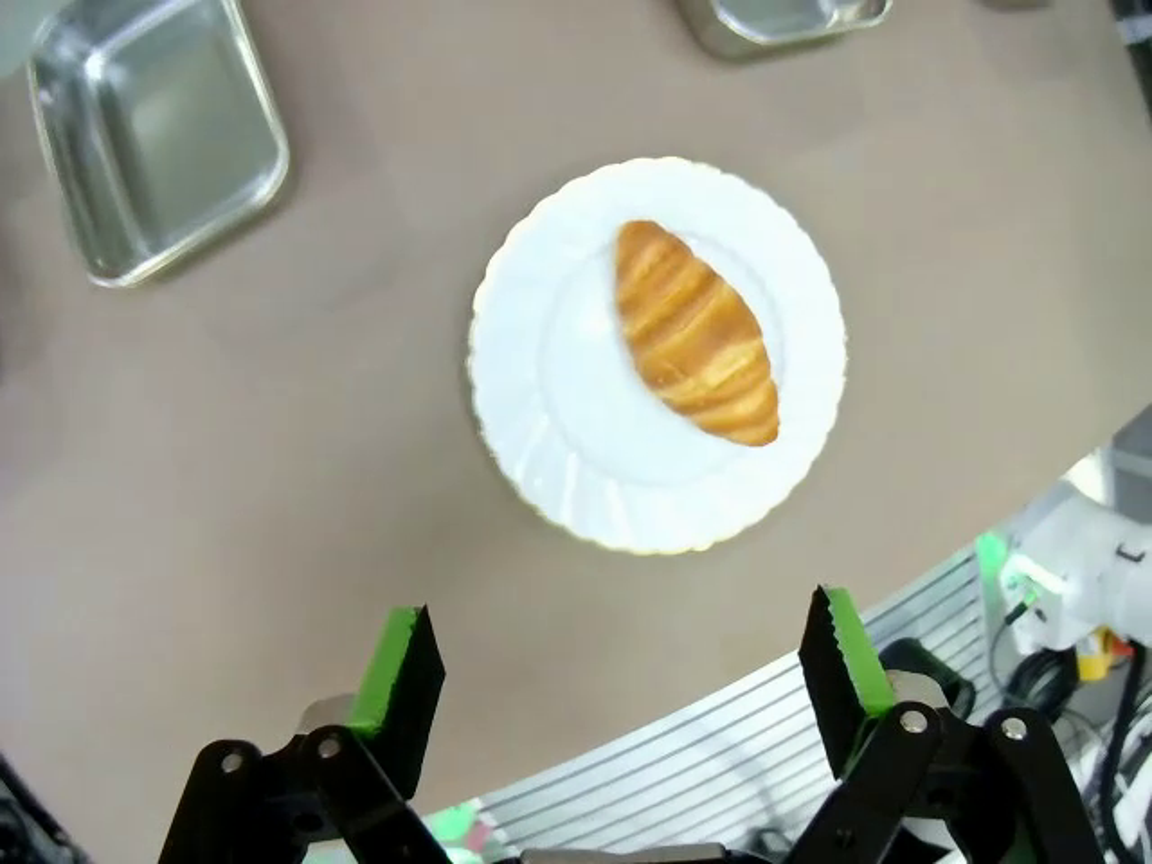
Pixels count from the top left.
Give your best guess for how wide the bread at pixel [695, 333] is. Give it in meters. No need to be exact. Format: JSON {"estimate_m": 0.07}
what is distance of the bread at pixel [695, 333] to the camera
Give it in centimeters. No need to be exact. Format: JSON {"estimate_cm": 33}
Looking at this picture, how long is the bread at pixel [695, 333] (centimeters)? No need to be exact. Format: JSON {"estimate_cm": 12}
